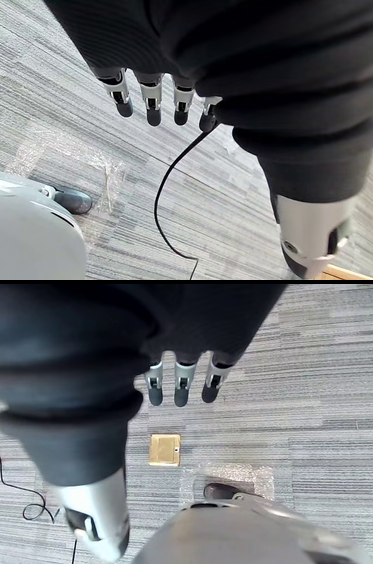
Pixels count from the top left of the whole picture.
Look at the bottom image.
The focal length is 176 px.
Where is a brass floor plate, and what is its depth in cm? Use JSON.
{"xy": [164, 449], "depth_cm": 62.1}
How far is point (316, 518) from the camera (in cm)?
52.6
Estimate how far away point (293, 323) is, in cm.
61.7
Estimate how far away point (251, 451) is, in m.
0.583
